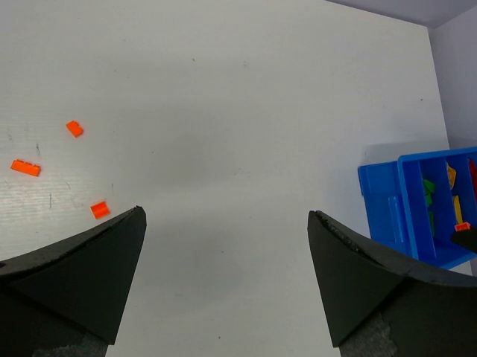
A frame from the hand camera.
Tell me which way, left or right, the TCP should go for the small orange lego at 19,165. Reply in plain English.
left
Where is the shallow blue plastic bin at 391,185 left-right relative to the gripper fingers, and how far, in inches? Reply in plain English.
It comes to 10.0 in to the right.
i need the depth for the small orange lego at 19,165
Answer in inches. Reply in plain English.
Close to 11.8 in.
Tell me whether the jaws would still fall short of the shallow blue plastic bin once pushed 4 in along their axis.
Yes.
